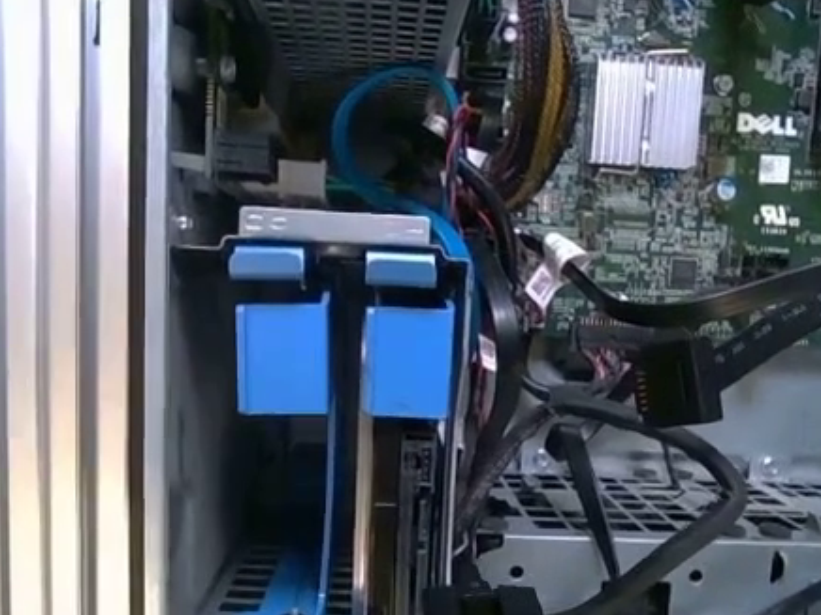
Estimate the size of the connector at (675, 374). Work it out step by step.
True span ≈ 1.5 cm
Endpoints: (672, 336), (681, 426)
Span in pixels = √((681 - 672)² + (426 - 336)²) = 90 px
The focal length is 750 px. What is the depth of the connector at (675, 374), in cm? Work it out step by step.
Distance = focal length · true span / span in pixels = 750 · 1.5 / 90 = 12.5 cm
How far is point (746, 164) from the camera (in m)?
0.310
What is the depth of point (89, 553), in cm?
33.5
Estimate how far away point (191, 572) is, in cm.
21.1
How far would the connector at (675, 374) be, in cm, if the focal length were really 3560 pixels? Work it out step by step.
Distance = focal length · true span / span in pixels = 3560 · 1.5 / 90 = 59.3 cm
